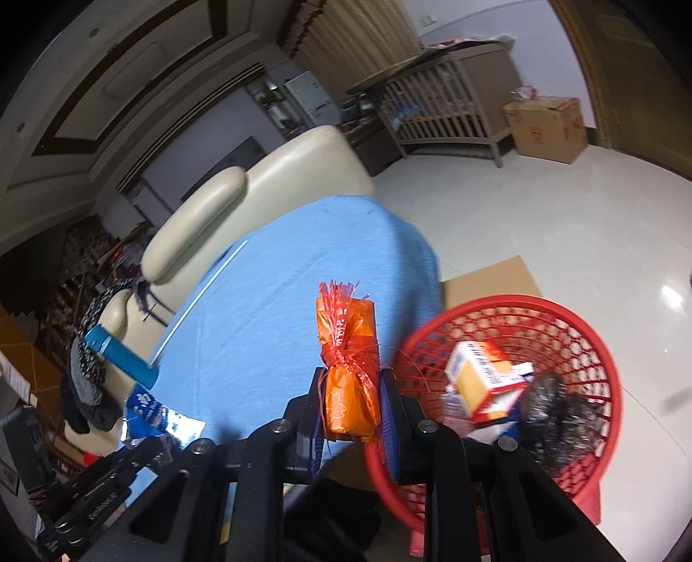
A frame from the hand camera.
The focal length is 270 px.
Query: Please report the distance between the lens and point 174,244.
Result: roughly 736 mm
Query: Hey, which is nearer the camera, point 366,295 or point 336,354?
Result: point 336,354
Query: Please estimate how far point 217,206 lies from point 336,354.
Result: roughly 836 mm
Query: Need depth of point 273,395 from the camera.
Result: roughly 266 mm
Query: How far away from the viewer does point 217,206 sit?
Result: roughly 746 mm
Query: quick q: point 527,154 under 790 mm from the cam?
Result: no
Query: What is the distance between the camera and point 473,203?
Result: roughly 1328 mm
